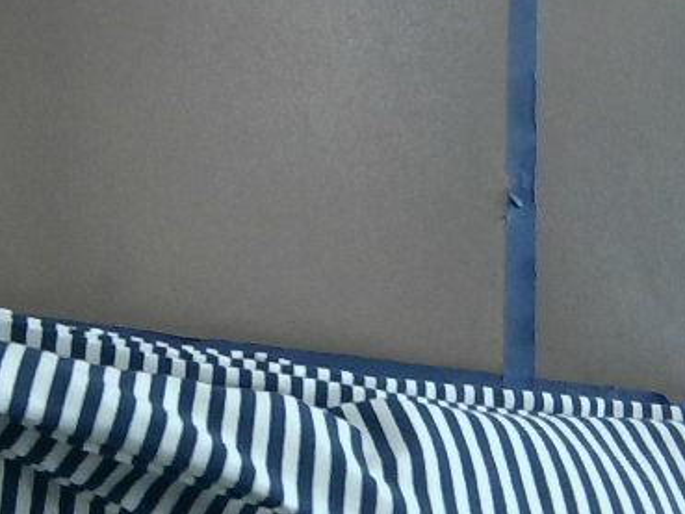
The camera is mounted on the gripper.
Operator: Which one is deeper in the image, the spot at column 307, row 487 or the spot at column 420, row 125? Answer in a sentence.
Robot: Out of the spot at column 420, row 125 and the spot at column 307, row 487, the one further from the camera is the spot at column 420, row 125.
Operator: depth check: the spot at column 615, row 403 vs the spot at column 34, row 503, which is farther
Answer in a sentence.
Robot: Of the pair the spot at column 615, row 403 and the spot at column 34, row 503, the one farther out is the spot at column 615, row 403.
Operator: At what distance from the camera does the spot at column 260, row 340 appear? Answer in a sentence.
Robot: The depth of the spot at column 260, row 340 is 21.7 cm.
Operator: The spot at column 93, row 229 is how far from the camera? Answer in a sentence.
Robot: In camera coordinates, the spot at column 93, row 229 has a depth of 20.4 cm.
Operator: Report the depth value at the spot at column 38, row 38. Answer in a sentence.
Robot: In this image, the depth of the spot at column 38, row 38 is roughly 20.6 cm.
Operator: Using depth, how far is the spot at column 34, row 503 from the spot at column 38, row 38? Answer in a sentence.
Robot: The vector from the spot at column 34, row 503 to the spot at column 38, row 38 has a length of 11.0 cm.
